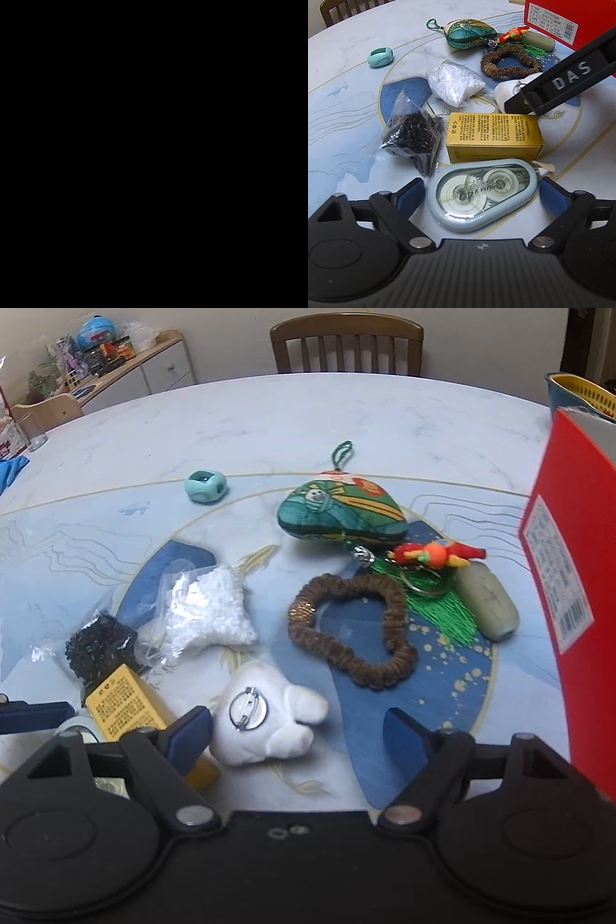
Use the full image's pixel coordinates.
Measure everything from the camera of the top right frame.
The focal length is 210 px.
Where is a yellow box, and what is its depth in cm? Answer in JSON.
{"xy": [492, 137], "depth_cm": 15.5}
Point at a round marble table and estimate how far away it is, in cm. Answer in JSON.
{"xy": [317, 112], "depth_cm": 21.5}
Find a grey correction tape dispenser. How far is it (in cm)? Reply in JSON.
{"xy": [481, 194], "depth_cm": 14.2}
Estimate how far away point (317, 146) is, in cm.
18.3
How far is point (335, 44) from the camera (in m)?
0.331
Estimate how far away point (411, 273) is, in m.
0.045
